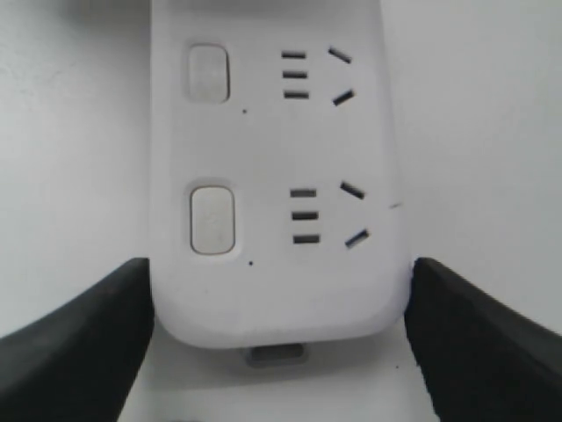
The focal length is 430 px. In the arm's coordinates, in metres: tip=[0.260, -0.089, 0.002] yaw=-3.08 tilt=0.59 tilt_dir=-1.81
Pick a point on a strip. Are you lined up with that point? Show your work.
Strip: pixel (273, 281)
Spot straight below the gripper: (285, 306)
Offset right in the image ≈ -0.006 m
Offset up in the image ≈ 0.007 m
Image right, in the arm's axes = (cos(yaw), sin(yaw)) = (cos(-3.08), sin(-3.08)) = (-0.998, -0.062)
Image up, in the arm's axes = (-sin(yaw), cos(yaw)) = (0.062, -0.998)
Move = offset right · image right + offset up · image up = -0.006 · (-0.998, -0.062) + 0.007 · (0.062, -0.998) = (0.006, -0.007) m
Goal = tip + move = (0.260, -0.089) + (0.006, -0.007) = (0.266, -0.096) m
Distance to move = √(0.006² + (-0.007)²) = 0.009 m
Lined up (within 0.02 m)? 0.009 < 0.02, so yes
